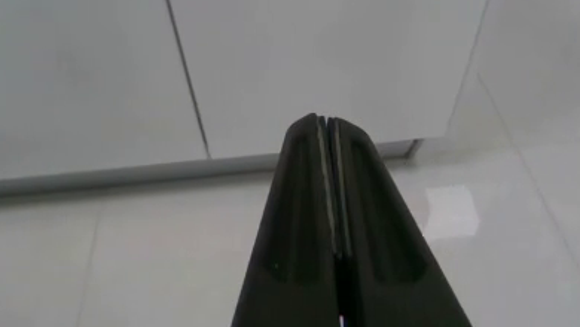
depth at the point at (3,201) (meters) = 0.850
the point at (533,101) minus the point at (213,97) depth (meters) = 0.261
the point at (164,260)/the point at (33,109) farther from lens = point at (164,260)
